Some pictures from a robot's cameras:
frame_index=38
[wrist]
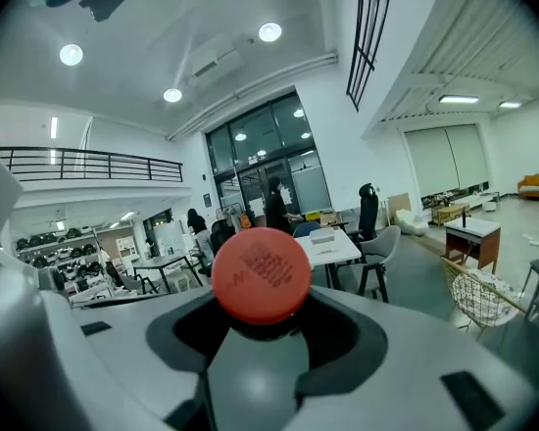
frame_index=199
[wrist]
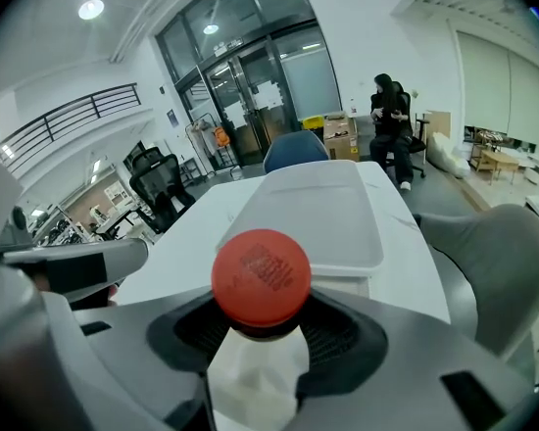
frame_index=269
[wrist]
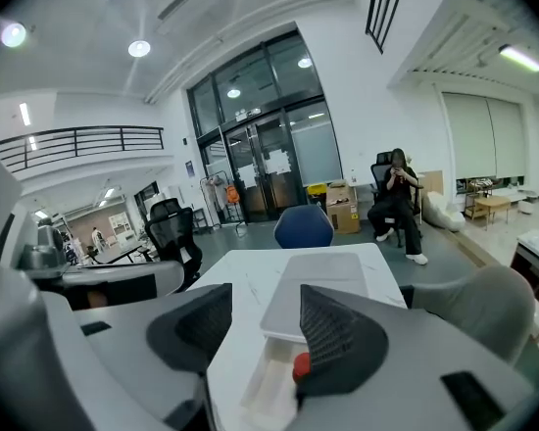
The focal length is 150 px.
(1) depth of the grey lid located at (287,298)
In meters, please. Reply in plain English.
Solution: The camera is 0.28 m from the grey lid located at (287,298).
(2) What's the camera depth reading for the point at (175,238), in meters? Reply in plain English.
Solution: Approximately 1.26 m.
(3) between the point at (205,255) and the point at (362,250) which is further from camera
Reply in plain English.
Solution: The point at (205,255), by depth.
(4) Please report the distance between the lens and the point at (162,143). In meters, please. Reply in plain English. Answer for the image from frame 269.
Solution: Close to 3.74 m.
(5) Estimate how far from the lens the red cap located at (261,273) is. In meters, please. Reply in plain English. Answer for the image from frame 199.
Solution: It's about 0.11 m away.
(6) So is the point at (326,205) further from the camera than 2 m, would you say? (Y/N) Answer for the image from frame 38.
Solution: Y
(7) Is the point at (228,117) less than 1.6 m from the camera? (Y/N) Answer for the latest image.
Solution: N
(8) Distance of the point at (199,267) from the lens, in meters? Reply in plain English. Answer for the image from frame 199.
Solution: Somewhere near 0.30 m.
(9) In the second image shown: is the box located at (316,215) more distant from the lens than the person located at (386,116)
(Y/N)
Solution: N
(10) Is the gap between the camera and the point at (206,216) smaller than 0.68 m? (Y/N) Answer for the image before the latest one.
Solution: Y
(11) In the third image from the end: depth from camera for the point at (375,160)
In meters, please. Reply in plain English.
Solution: I'd say 3.10 m.
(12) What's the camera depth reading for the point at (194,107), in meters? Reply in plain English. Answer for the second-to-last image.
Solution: Its depth is about 2.97 m.
